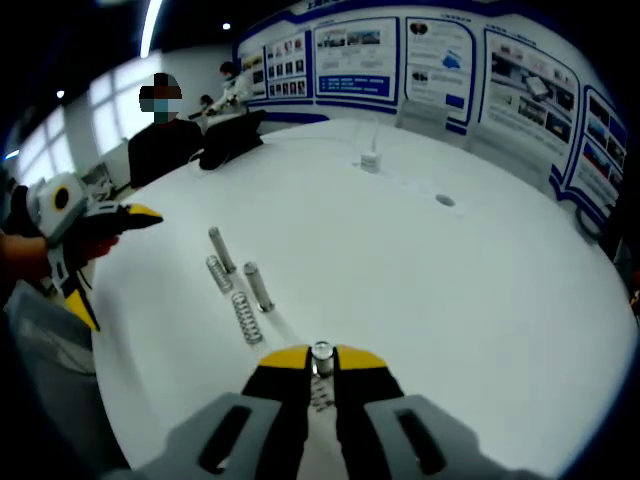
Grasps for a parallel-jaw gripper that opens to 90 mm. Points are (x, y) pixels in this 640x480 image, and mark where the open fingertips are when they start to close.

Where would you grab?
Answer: [[202, 264], [239, 238]]

